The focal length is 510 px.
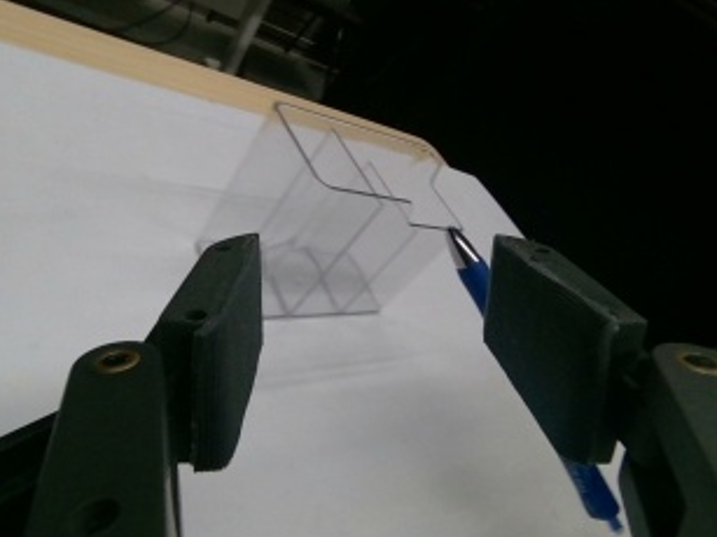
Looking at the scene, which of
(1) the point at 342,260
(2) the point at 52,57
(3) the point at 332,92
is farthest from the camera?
(3) the point at 332,92

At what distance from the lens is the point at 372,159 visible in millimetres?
303

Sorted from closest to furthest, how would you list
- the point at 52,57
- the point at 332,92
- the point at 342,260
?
the point at 342,260
the point at 52,57
the point at 332,92

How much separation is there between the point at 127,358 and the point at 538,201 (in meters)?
1.25

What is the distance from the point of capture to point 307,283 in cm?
27.8

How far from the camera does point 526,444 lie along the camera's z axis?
354 mm

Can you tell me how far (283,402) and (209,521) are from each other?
2.80 inches

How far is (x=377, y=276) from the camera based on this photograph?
1.011 ft

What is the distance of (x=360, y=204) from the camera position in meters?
0.24

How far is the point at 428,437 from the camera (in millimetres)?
303

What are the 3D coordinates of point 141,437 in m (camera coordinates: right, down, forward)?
(-0.024, 0.019, 0.056)

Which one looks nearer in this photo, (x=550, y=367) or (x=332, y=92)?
(x=550, y=367)

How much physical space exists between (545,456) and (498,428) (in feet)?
0.14

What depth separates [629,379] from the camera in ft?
0.25

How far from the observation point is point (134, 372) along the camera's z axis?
0.218 ft

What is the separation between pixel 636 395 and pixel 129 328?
0.715 ft

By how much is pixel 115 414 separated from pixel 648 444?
0.07 m

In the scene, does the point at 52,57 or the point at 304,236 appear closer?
the point at 304,236

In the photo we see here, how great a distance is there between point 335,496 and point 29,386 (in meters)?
0.14

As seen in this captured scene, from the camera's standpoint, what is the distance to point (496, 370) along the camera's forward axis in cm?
39.9

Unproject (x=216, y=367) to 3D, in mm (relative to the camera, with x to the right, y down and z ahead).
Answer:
(-22, 15, 76)

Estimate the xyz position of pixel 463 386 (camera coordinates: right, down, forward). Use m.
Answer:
(0.073, 0.083, 0.358)

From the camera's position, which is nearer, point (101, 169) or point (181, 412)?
point (181, 412)
